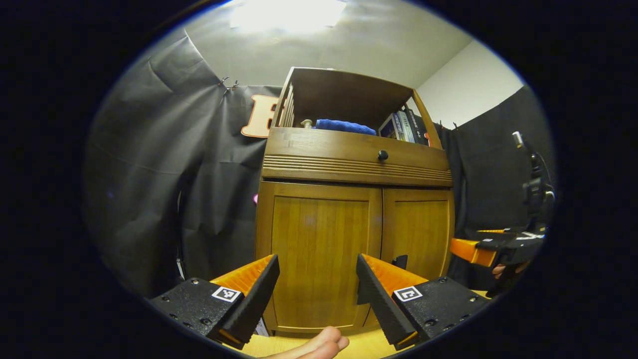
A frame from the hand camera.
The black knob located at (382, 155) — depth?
Roughly 0.35 m.
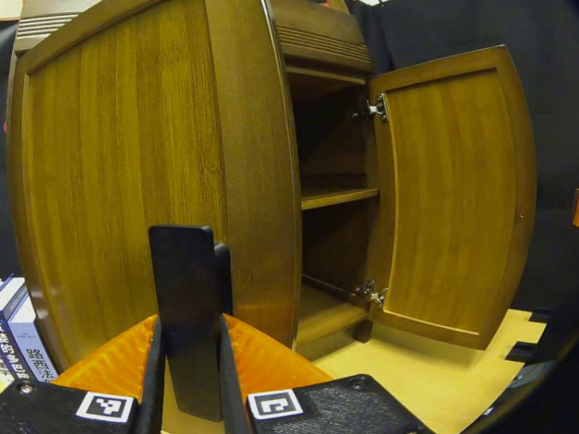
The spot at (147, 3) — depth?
Roughly 0.12 m.
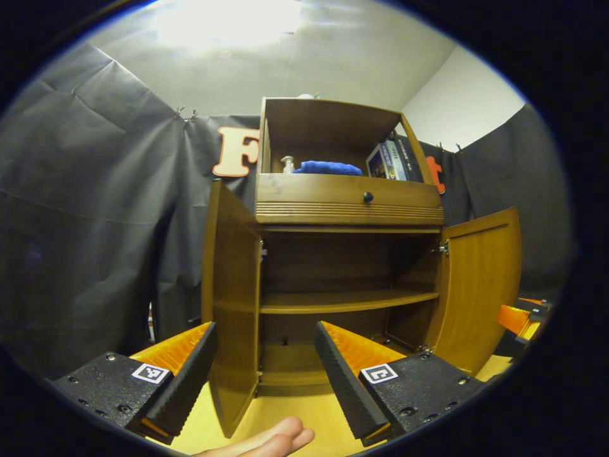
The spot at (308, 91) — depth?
Roughly 1.40 m.
